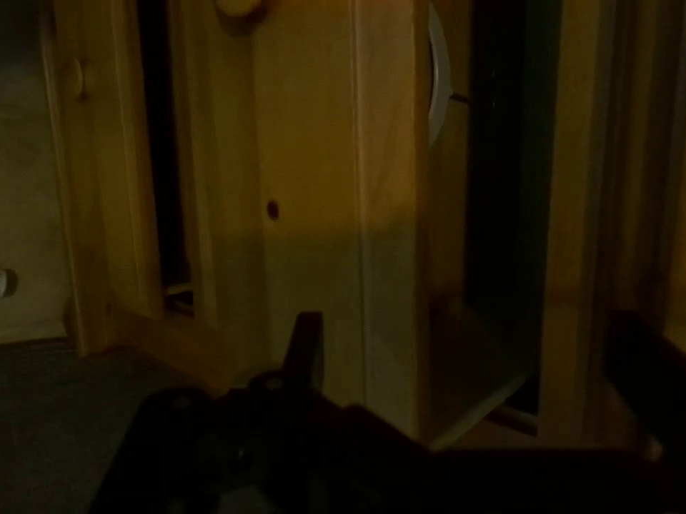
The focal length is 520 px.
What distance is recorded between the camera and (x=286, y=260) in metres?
0.269

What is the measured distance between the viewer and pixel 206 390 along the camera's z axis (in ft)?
2.074

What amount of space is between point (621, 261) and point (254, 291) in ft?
0.646

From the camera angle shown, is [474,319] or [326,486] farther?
[474,319]

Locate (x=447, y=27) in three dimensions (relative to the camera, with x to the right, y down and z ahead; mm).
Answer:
(92, -201, 455)

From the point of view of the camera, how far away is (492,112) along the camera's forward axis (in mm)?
511

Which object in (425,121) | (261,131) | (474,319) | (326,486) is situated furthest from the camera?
(474,319)

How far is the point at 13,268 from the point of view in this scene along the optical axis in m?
0.772

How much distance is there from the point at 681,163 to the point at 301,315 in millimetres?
182

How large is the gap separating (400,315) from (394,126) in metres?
0.081

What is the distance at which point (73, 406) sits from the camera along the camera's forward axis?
2.818ft

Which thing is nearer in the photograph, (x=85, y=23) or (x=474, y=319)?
(x=474, y=319)

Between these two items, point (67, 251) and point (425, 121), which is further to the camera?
point (67, 251)

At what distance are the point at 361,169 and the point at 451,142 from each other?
0.276 m

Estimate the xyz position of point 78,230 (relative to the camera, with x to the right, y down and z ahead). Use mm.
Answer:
(-373, -38, 761)

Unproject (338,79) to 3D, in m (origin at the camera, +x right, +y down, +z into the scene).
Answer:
(-0.002, -0.075, 0.223)

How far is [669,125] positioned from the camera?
0.748 feet

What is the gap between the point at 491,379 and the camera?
1.151 ft

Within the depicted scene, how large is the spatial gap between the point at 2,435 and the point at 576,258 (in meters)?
0.846

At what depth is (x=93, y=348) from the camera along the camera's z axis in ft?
2.705

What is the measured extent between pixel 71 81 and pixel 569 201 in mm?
571

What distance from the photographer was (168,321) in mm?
677

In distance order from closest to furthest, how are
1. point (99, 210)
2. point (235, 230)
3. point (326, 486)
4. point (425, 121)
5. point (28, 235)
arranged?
point (326, 486) < point (425, 121) < point (235, 230) < point (99, 210) < point (28, 235)
